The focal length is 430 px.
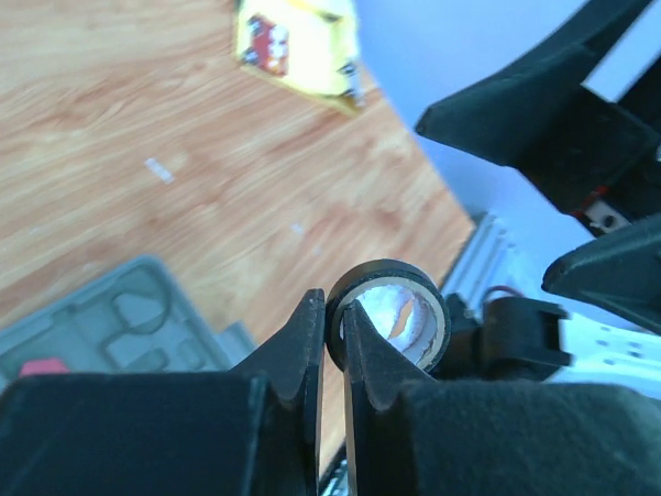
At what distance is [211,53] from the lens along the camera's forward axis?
453 millimetres

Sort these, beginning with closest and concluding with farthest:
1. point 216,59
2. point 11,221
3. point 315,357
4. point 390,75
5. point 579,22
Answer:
point 315,357 < point 579,22 < point 11,221 < point 216,59 < point 390,75

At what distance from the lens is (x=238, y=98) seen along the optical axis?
455 millimetres

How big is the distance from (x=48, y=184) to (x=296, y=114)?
0.273 m

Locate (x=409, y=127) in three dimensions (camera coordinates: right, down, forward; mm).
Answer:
(132, -201, 714)

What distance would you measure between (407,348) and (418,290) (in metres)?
0.023

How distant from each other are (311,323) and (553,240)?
2.283 feet

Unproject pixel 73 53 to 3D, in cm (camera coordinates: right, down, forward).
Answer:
(-21.5, -16.2, 35.8)

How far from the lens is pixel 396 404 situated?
0.034 meters

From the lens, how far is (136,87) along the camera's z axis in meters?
0.385

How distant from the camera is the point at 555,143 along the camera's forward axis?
0.690ft

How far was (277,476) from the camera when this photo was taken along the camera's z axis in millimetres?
43

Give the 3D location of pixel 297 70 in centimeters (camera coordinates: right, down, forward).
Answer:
(-4.0, -21.5, 52.1)

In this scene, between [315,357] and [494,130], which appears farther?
[494,130]

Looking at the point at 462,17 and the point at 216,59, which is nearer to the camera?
the point at 216,59

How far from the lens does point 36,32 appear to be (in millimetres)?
345

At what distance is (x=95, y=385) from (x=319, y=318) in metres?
0.084

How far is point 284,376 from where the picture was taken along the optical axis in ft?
0.254

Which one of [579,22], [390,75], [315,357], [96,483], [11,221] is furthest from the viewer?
[390,75]

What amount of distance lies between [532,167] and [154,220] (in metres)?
0.285

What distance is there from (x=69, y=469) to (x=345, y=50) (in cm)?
61.1

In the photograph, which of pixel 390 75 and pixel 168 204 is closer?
pixel 168 204

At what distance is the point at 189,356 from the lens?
1.079 feet
